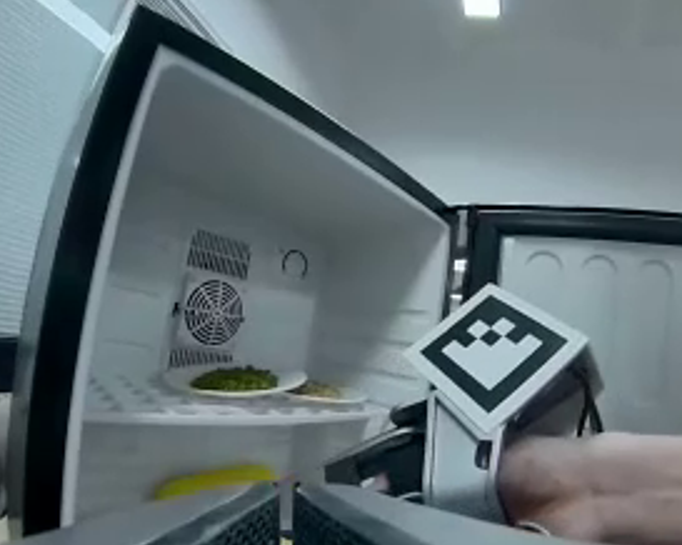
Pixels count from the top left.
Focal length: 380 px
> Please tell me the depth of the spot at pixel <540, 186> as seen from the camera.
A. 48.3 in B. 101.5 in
B
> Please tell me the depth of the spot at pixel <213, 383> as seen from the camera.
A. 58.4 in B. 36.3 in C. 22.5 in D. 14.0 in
D
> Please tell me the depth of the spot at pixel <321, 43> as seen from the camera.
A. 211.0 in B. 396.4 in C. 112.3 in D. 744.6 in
C
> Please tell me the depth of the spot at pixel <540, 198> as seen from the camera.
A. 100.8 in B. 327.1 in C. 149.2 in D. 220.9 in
A
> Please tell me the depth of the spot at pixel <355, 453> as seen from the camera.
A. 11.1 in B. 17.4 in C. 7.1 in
C
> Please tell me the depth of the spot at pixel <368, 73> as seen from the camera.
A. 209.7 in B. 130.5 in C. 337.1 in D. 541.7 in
B
